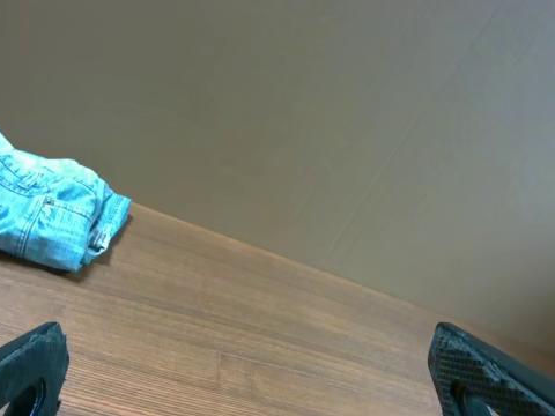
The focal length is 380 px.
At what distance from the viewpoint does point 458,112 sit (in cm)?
59.2

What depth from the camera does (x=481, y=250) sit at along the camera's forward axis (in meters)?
0.71

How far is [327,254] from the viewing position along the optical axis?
2.236 ft

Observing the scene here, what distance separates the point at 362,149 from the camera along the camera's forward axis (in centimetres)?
60.2

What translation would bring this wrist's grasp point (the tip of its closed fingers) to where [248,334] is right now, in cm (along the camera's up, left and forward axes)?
(-11.6, 2.8, 34.8)

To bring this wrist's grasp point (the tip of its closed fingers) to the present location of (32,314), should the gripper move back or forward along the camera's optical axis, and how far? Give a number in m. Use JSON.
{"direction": "forward", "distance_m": 0.229}

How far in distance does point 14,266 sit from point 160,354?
0.18 metres

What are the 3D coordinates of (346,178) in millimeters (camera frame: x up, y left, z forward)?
(48, -111, 621)

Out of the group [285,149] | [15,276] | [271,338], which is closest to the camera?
[15,276]

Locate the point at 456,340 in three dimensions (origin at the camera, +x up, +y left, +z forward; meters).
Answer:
(-0.030, -0.040, 0.087)

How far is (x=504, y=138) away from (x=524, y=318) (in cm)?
40.6

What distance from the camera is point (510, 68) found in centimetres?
56.9

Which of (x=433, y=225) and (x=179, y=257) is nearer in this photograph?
(x=179, y=257)

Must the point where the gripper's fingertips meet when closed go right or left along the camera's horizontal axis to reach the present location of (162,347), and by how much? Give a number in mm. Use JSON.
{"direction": "left", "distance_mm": 106}

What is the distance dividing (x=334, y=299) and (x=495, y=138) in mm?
363

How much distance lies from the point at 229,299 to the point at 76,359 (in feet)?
0.69

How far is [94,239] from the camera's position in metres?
0.43

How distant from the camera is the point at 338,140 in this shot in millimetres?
592

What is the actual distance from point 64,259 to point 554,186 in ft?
2.48

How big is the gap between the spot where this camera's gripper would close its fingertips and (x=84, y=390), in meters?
0.26

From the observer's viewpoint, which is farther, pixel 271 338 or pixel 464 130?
pixel 464 130

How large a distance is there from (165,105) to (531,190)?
2.032 feet

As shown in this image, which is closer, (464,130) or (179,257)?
(179,257)

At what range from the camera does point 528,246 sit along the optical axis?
2.352ft

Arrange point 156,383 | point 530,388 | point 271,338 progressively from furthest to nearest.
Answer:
1. point 271,338
2. point 156,383
3. point 530,388

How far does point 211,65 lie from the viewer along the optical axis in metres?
0.53

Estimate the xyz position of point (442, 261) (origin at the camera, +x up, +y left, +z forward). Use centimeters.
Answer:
(-9.9, -30.3, 71.2)
